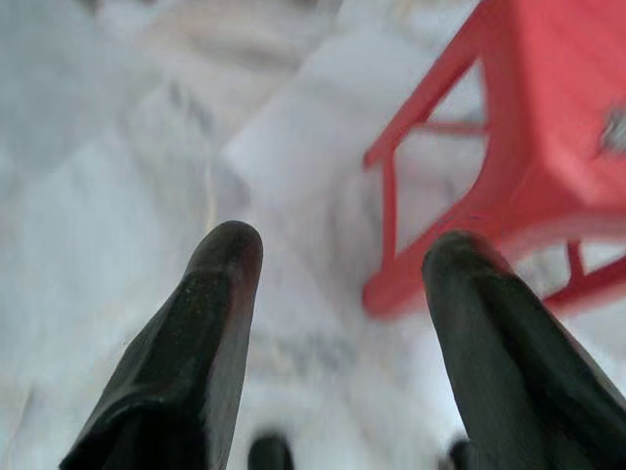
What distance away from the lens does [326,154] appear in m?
0.81

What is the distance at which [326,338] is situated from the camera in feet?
2.25

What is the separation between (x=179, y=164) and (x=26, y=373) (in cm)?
43.0

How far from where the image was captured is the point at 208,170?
76.9 cm

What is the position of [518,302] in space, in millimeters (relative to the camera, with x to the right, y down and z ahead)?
(36, 11, 69)

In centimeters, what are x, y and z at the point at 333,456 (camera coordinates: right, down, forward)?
(3.1, 34.9, 63.2)

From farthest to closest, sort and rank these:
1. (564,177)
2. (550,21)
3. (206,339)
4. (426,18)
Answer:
1. (426,18)
2. (550,21)
3. (564,177)
4. (206,339)

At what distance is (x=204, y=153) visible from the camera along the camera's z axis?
78.2 cm

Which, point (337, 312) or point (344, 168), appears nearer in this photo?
point (337, 312)

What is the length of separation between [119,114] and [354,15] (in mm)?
561

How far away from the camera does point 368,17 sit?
0.91m

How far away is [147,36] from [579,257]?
932mm

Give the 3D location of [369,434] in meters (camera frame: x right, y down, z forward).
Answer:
(0.091, 0.321, 0.647)

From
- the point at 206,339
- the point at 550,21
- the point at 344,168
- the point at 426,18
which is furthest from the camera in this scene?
the point at 426,18

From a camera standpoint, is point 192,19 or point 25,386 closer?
point 25,386

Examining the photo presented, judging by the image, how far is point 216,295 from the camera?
67mm

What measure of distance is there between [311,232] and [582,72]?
49.0 cm

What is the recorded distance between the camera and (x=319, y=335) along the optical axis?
0.69m

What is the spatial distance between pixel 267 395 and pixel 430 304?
1.996 feet

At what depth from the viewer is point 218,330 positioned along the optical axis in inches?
2.42

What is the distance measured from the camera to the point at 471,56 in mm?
424

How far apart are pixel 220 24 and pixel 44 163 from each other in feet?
1.52

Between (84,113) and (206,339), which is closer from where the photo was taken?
(206,339)
